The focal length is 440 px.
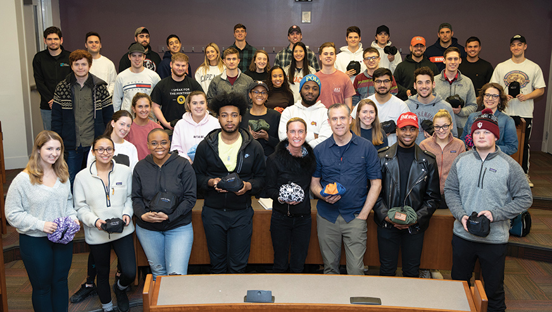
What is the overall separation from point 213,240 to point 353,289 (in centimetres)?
131

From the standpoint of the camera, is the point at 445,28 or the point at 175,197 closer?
the point at 175,197

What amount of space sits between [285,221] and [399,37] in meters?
5.86

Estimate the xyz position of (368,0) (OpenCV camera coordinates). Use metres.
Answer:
(1.68, -2.84, 8.03)

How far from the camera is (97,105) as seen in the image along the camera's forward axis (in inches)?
174

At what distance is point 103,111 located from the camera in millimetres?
4504

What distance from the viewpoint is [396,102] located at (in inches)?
170

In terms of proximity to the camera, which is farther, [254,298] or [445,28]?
[445,28]

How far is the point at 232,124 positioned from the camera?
129 inches

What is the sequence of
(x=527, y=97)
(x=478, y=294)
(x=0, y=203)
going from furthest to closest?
(x=527, y=97) > (x=0, y=203) > (x=478, y=294)

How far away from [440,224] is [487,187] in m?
0.67

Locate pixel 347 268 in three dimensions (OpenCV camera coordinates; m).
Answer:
(0.55, 0.87, 3.39)

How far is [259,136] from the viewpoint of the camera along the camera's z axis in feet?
13.5

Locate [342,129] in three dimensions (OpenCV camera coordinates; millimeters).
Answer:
(484, -194, 3223)

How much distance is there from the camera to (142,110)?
13.4ft

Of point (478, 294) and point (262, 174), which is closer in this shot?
point (478, 294)

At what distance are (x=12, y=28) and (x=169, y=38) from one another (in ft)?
7.56

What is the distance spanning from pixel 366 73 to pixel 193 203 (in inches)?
112

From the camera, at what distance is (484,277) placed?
313 centimetres

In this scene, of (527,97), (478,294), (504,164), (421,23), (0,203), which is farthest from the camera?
(421,23)

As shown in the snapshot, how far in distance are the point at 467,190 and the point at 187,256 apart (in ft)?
6.83

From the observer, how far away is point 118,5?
7.96m

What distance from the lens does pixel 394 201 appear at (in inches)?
128
